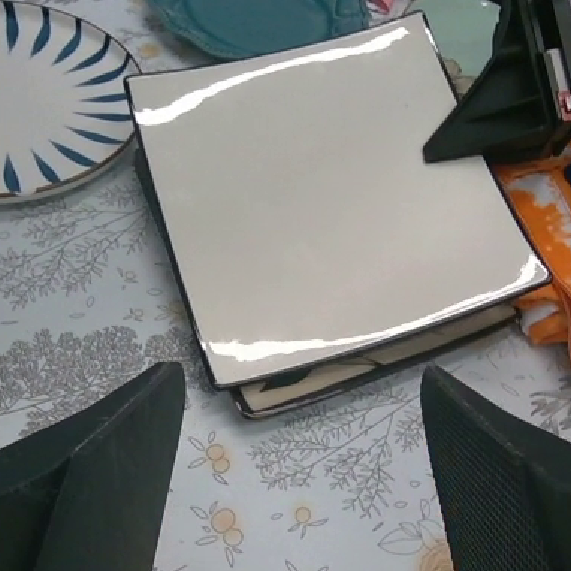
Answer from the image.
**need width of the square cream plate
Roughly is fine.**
The square cream plate: about 18 cm.

